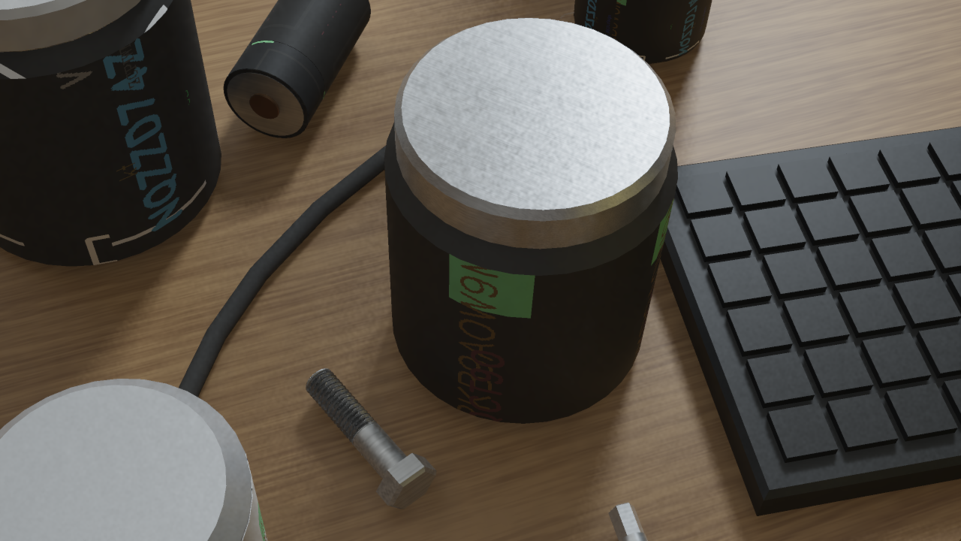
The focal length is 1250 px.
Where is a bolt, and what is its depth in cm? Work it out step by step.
Pixel: (372, 442)
Endpoints: (307, 382), (420, 496)
Size in pixels = √((420 − 307)² + (496 − 382)²) = 161 px
True size ≈ 5.0 cm
Distance = focal length × true size ÷ size in pixels = 1250 × 5.0 ÷ 161 = 38.8 cm
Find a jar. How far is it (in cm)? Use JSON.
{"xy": [526, 216], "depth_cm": 31.0}
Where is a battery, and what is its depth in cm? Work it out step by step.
Pixel: (293, 63)
Endpoints: (256, 32), (334, 78)
Size in pixels = √((334 − 256)² + (78 − 32)²) = 91 px
True size ≈ 3.2 cm
Distance = focal length × true size ÷ size in pixels = 1250 × 3.2 ÷ 91 = 44.0 cm
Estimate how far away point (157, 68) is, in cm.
37.2
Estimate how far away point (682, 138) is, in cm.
46.5
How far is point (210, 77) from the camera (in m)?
0.478
